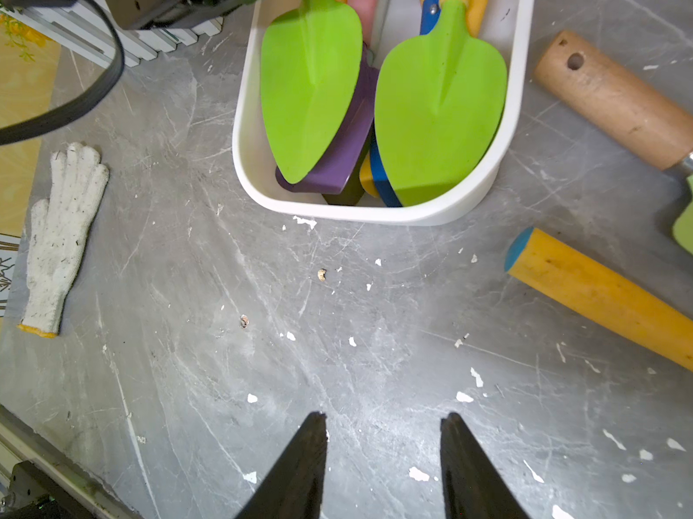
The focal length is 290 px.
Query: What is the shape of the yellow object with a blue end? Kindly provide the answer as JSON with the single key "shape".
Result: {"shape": "cylindrical"}
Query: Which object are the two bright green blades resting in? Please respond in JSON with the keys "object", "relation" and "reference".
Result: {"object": "two bright green blades", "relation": "in", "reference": "white container"}
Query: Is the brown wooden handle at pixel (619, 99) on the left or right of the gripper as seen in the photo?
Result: Right
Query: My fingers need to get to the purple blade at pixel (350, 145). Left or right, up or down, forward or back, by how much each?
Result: Left by 2 cm / up by 7 cm / forward by 12 cm
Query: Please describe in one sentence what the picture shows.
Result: The picture shows a scuffed grey surface with a white container of colourful scoop-like tools, a white glove, a wooden handle and a yellow handle, while two dark gripper fingers extend from the bottom edge.
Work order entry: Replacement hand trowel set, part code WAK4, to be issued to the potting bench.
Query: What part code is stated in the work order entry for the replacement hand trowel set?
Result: The stated part code is WAK4.
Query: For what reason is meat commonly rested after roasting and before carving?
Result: Meat is rested so that it retains more of its juices when it is carved.
